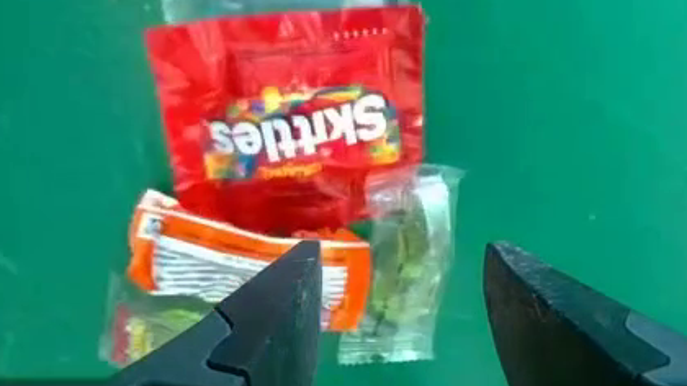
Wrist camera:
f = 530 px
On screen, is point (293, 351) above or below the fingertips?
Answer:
Below.
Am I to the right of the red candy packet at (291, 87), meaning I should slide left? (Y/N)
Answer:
Y.
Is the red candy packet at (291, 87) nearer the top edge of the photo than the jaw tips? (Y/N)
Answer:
Y.
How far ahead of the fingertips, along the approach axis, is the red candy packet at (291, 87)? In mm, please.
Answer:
Roughly 66 mm.
